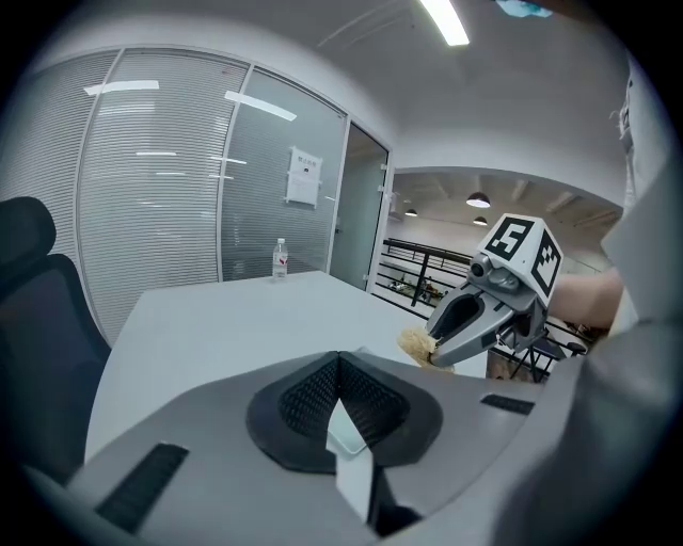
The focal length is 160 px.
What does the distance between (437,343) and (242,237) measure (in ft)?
3.87

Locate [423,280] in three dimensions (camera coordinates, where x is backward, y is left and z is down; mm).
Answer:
(-1805, -1048, 86)

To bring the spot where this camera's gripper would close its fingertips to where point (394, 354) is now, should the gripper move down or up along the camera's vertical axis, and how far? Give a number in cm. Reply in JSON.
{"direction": "down", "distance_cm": 13.7}

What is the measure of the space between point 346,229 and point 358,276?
2.123 ft

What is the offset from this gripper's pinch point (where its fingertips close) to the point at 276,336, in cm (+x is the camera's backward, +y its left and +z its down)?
(-23.9, 14.8, 9.4)

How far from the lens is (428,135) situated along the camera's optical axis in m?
1.44

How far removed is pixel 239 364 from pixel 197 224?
0.96 meters

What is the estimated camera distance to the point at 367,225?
6.529 feet

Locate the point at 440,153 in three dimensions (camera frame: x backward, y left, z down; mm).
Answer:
(-1385, -1183, -1387)

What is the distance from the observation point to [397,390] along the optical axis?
0.06 m

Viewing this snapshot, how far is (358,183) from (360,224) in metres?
0.51

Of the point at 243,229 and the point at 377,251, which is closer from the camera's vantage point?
the point at 243,229

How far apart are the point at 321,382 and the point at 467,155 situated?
2.19m

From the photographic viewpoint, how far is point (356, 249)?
6.711 feet

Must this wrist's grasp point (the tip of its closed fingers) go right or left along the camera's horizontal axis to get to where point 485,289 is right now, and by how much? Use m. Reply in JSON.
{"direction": "right", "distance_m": 0.173}

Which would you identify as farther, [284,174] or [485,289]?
[284,174]

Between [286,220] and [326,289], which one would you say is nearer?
[326,289]

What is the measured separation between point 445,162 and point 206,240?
2.33 m

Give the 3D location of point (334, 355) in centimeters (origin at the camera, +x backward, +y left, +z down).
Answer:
(-9.8, 0.1, 5.3)

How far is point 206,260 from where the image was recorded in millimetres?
861

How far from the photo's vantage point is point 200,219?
0.77 m

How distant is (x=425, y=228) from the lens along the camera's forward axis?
253.4 cm

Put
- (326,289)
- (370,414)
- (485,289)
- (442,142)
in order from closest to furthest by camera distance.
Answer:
(370,414) → (485,289) → (326,289) → (442,142)

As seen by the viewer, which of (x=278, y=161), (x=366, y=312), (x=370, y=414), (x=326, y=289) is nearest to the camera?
(x=370, y=414)

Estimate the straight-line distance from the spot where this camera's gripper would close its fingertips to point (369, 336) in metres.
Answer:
0.32

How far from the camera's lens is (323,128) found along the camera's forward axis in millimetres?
1104

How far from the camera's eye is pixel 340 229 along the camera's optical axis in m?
1.93
